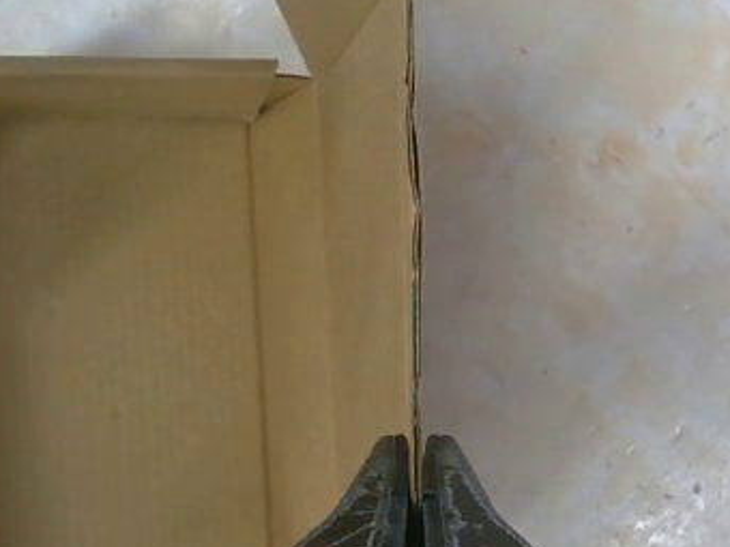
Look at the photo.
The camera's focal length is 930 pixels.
camera depth of the surface at x=78, y=194: 28.2 centimeters
depth reading for the surface at x=99, y=282: 28.4 centimeters
lens-to-surface at x=170, y=312 distance: 28.5 centimeters
the surface at x=701, y=33 depth estimate: 27.3 centimeters
depth of the surface at x=127, y=299: 28.5 centimeters
